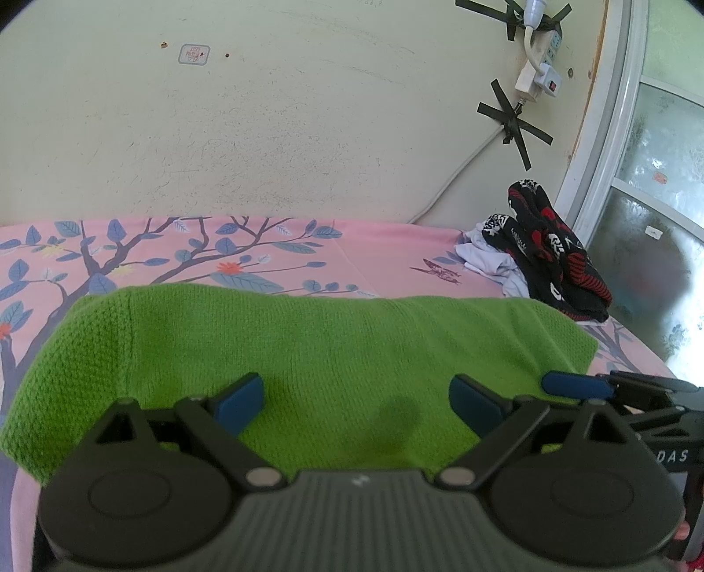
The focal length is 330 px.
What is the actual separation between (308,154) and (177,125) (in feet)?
0.572

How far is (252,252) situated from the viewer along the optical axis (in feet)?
1.154

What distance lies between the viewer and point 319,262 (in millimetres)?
369

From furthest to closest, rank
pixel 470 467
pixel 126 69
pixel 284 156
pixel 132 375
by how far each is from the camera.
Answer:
1. pixel 284 156
2. pixel 126 69
3. pixel 132 375
4. pixel 470 467

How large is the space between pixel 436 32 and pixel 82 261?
535mm

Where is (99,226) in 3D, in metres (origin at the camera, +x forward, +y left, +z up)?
(0.301, 0.322, 0.091)

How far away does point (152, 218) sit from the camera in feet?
1.124

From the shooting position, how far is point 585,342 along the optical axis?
0.819 feet

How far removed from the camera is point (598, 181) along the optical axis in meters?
0.571

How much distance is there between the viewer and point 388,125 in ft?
1.350

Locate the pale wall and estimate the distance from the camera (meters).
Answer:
(308, 132), 0.375 meters

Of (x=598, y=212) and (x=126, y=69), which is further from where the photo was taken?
(x=598, y=212)

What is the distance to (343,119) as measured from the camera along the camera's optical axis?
382mm

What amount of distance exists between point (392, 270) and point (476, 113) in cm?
31.6

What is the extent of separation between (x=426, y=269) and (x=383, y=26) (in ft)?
1.133

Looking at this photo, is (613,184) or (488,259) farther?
(613,184)

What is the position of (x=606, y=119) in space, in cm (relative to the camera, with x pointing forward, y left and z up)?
(51.5, -57.7, 42.4)

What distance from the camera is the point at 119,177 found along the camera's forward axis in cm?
29.5
